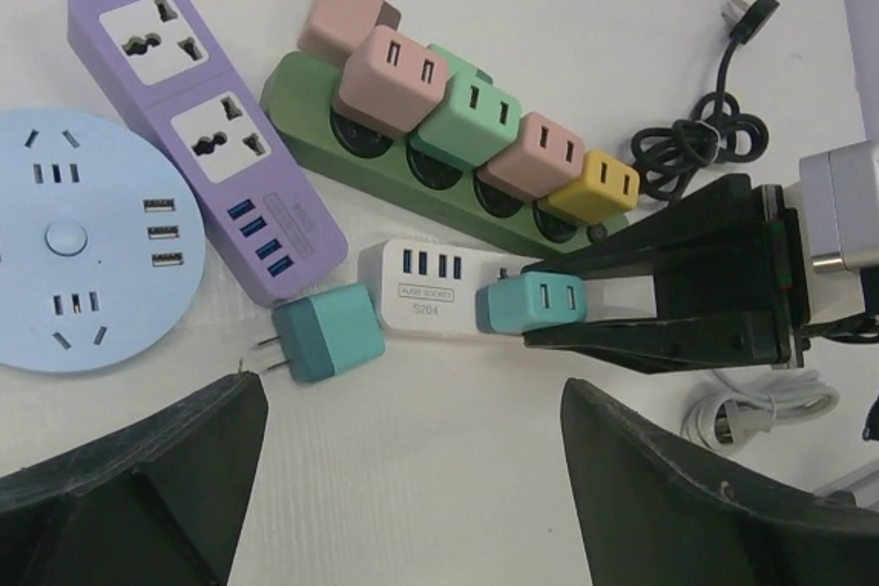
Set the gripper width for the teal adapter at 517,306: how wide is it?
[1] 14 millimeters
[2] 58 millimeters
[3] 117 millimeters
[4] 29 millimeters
[4] 29 millimeters
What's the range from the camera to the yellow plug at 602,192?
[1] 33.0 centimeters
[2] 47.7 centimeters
[1] 33.0 centimeters
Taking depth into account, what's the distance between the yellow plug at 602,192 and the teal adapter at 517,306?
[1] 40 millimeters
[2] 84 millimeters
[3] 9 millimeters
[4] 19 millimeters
[2] 84 millimeters
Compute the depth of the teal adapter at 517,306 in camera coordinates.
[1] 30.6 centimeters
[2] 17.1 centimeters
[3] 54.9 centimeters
[1] 30.6 centimeters
